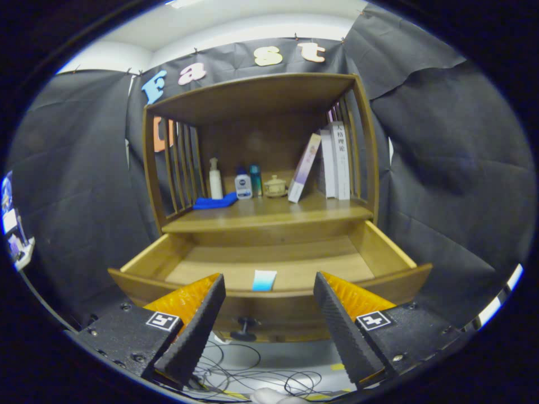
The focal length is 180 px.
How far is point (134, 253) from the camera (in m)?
0.939
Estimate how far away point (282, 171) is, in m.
0.696
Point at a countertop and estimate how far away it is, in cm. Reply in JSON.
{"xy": [267, 216], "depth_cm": 44.1}
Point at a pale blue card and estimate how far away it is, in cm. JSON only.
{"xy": [264, 280], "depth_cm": 34.2}
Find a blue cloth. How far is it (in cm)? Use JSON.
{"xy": [215, 201], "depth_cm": 59.4}
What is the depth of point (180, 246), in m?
0.446
